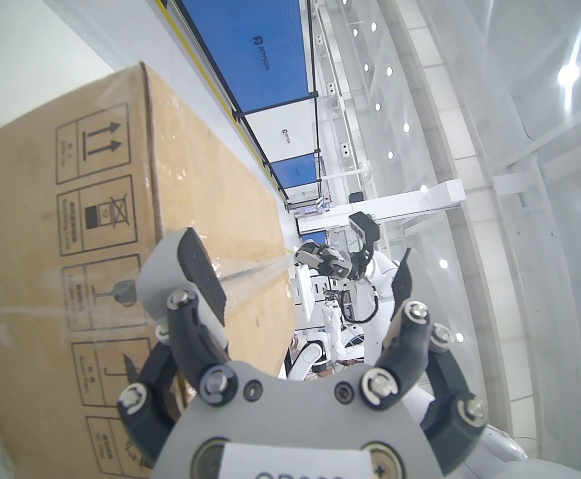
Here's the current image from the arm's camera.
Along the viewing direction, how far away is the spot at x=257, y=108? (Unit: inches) 116.1 in.
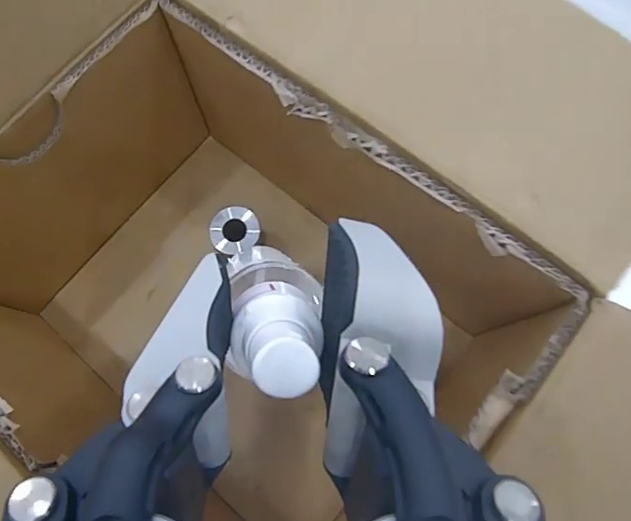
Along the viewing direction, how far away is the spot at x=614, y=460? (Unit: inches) 7.2 in.
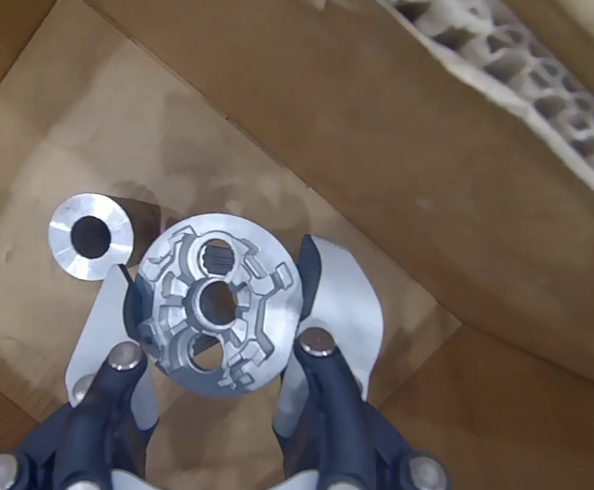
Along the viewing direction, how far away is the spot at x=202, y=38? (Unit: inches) 4.4 in.
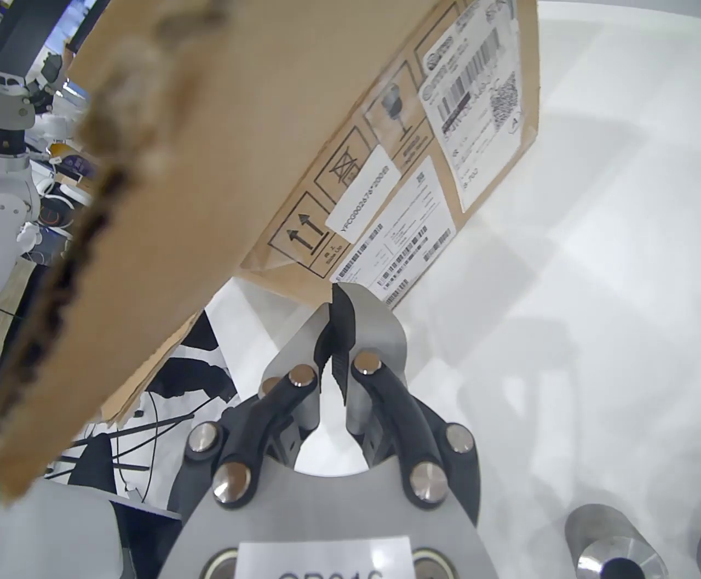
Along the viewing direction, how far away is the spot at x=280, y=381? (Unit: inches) 3.3 in.
